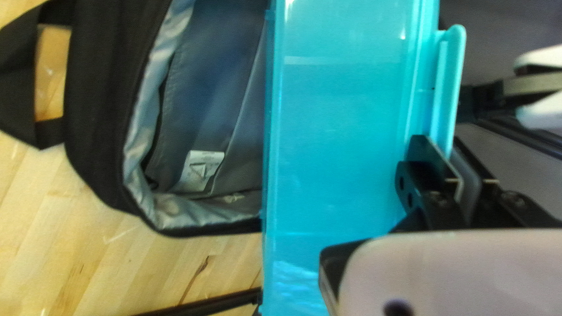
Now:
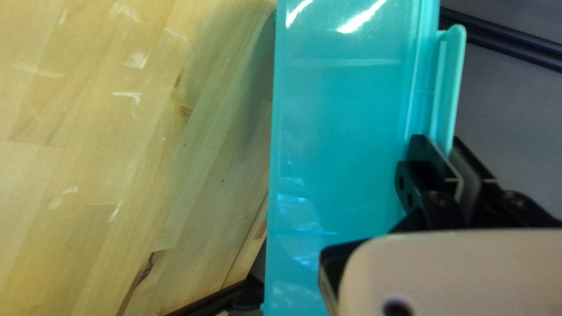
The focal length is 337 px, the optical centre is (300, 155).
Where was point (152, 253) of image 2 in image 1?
[208, 256]
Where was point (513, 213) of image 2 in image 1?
on the gripper
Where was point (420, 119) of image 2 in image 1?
moved
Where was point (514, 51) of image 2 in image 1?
[493, 126]
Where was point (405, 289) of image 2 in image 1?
on the gripper
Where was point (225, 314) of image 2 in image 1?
[253, 308]
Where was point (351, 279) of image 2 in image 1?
on the gripper
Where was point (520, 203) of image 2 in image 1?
on the gripper
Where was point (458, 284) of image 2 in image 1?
on the gripper
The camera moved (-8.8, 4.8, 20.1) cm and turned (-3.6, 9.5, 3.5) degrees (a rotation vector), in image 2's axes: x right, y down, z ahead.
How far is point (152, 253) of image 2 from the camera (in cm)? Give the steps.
Match in image 1: (208, 256)
Lens distortion: small
With the camera's turn undone = (208, 256) rotated by (3.6, -9.5, -3.5) degrees = (153, 246)
Disparity in y = 246 - 253 = -7 px, too small to triangulate
Depth by eye ≈ 31.0 cm
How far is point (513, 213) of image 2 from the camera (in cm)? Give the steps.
Match in image 1: it moves with the camera, so can't triangulate
Depth by eye ≈ 11.0 cm
